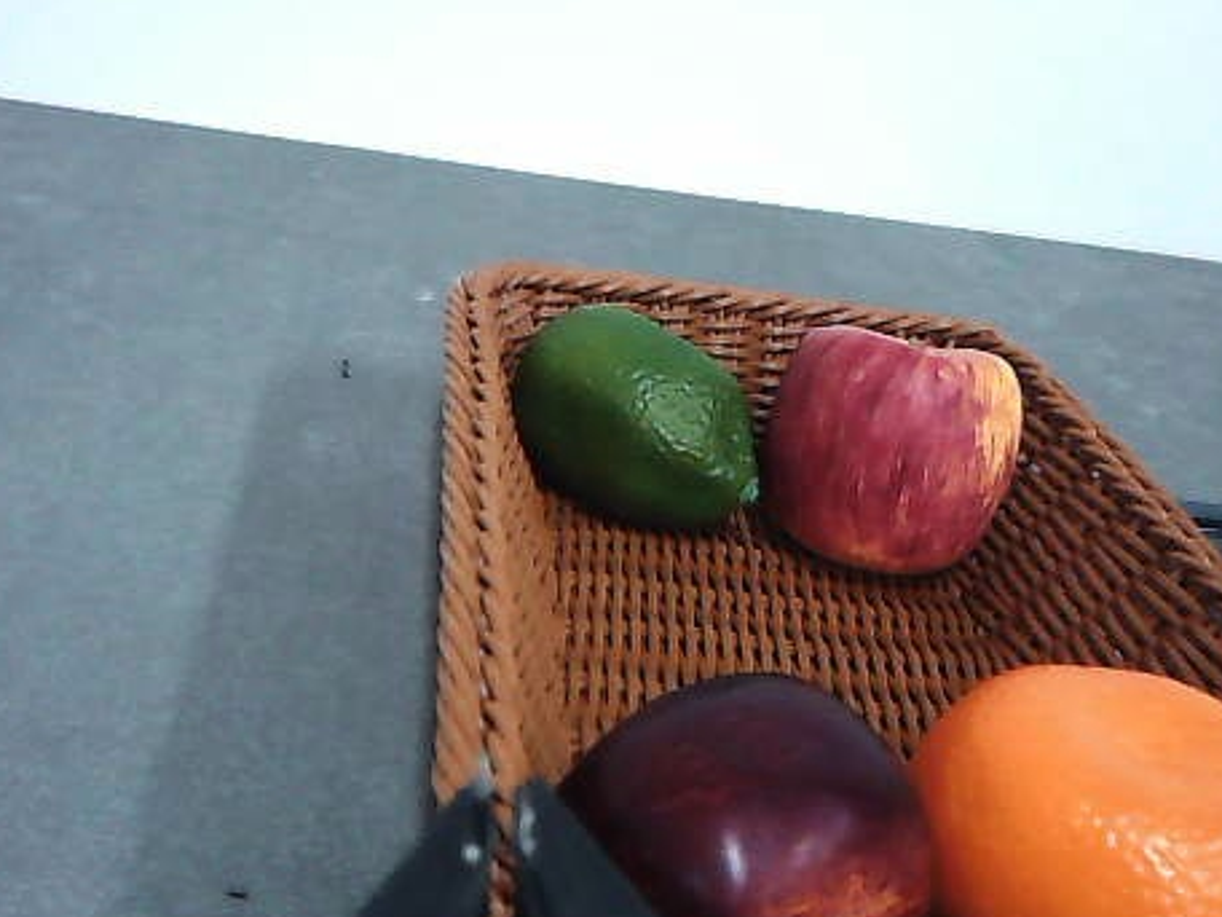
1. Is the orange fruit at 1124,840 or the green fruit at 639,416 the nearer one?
the orange fruit
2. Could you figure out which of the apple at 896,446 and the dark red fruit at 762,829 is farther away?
the apple
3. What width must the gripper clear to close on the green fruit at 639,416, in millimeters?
60 millimeters
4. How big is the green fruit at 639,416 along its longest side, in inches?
3.3 inches
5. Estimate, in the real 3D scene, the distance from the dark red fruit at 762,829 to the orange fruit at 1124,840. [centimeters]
6.6 centimeters
